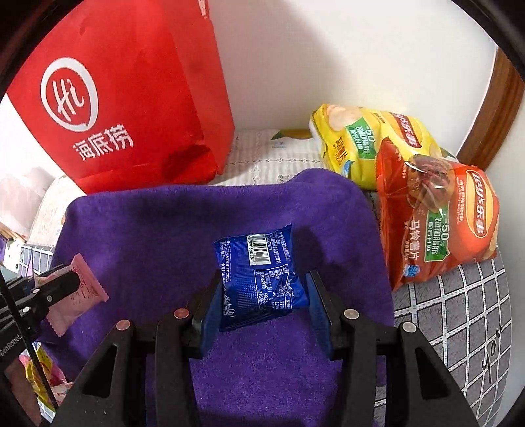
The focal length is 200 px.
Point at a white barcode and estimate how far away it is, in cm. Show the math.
Position in the image: (258, 246)
Opposite edges: (248, 251), (268, 248)
Size in the image = sqrt((268 - 248)^2 + (251 - 248)^2) = 20 px
Actual size ≈ 1.2 cm
Depth = focal length * actual size / size in the image = 200 * 1.2 / 20 = 12.0 cm
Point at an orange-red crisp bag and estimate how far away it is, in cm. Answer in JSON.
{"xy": [440, 206], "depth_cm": 11.4}
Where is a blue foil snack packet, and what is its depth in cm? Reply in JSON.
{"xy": [263, 288], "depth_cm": 10.4}
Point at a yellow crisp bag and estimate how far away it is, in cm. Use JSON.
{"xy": [350, 134], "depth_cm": 16.2}
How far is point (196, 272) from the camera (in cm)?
15.8
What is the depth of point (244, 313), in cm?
9.8
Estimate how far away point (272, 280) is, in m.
0.107
